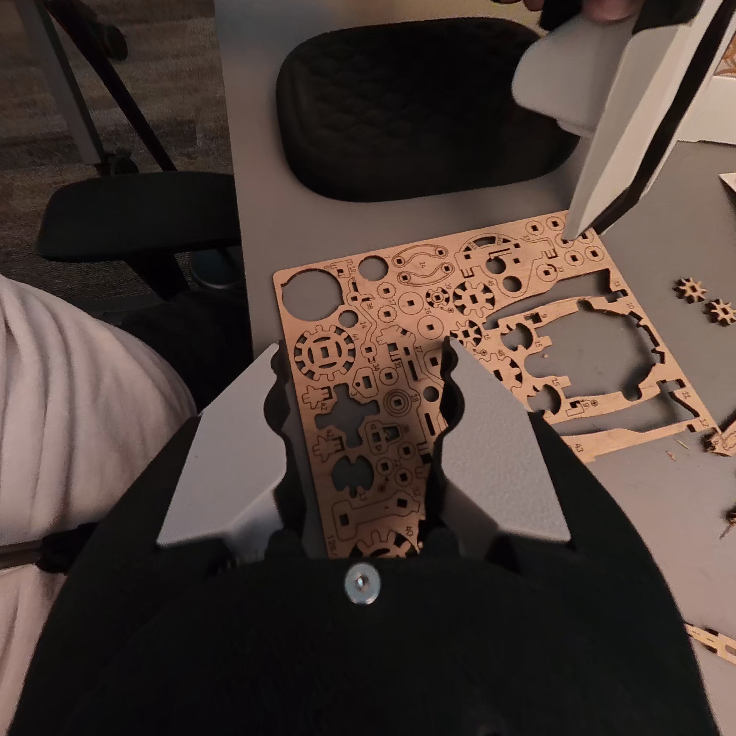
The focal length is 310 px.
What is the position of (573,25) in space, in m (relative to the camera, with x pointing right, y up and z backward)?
(0.078, 0.130, -0.117)

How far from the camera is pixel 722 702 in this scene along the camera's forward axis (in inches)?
4.57

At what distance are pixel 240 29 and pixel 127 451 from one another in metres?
0.300

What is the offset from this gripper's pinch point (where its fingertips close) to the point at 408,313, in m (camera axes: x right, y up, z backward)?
(0.022, 0.015, -0.005)

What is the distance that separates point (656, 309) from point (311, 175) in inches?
7.97

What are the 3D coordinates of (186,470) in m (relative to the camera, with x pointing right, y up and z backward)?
(-0.043, -0.024, -0.073)

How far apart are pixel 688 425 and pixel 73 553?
11.02 inches

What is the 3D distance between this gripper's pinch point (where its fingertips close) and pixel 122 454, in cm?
14.6

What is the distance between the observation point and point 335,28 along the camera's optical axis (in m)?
0.227

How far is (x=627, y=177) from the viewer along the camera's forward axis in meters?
0.120

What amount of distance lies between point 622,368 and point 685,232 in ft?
0.332

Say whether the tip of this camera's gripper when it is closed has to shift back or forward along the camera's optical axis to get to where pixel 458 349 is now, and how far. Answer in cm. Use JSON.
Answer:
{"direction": "back", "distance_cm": 3.1}

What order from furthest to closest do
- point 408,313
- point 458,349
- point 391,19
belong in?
1. point 391,19
2. point 408,313
3. point 458,349

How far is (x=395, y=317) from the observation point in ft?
0.517

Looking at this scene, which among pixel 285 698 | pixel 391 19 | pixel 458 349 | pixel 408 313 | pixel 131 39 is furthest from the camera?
pixel 131 39

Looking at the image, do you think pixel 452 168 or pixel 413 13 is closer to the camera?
pixel 452 168

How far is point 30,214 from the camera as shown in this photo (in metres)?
1.022

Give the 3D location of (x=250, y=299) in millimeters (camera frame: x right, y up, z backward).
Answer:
(-61, 36, -161)

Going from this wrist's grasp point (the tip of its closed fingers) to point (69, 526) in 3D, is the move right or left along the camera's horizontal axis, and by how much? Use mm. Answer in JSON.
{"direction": "left", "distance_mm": 133}

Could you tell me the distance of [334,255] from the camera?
0.170 m

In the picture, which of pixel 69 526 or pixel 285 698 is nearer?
pixel 285 698

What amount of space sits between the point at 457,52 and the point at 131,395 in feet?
0.971

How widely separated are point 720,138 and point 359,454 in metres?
0.301

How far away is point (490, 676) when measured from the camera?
41mm

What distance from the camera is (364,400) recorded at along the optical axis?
5.71 inches

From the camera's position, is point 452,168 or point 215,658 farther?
point 452,168

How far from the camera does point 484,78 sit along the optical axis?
0.189 meters
